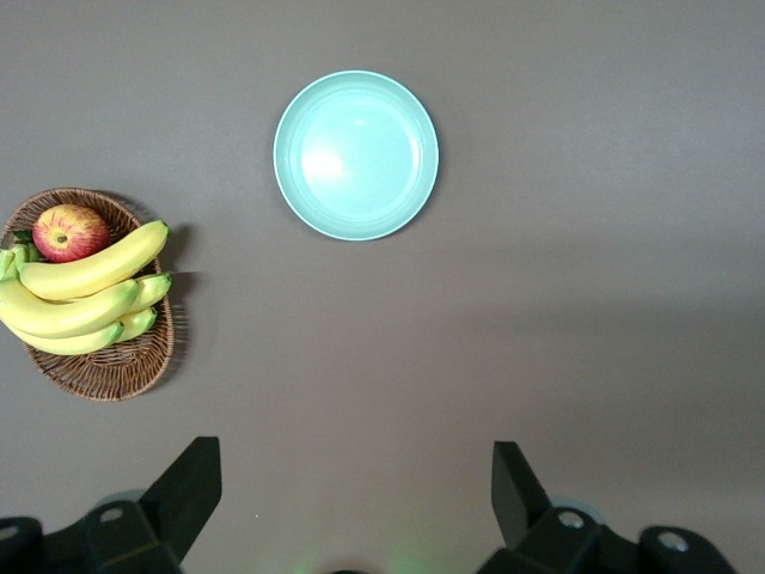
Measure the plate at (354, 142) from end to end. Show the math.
True size ≈ 19.8 cm
Edges: (356, 71), (356, 239)
Size in the image = 239 − 71 = 168 px
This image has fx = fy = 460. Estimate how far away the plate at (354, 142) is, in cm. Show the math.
Depth = focal length × true size ÷ size in the image = 460 × 19.8 ÷ 168 = 54.2 cm
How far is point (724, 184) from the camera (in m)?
0.58
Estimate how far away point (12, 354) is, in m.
0.64
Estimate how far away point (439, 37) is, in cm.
55.1
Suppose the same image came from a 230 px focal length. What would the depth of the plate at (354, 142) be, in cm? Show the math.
Depth = focal length × true size ÷ size in the image = 230 × 19.8 ÷ 168 = 27.1 cm
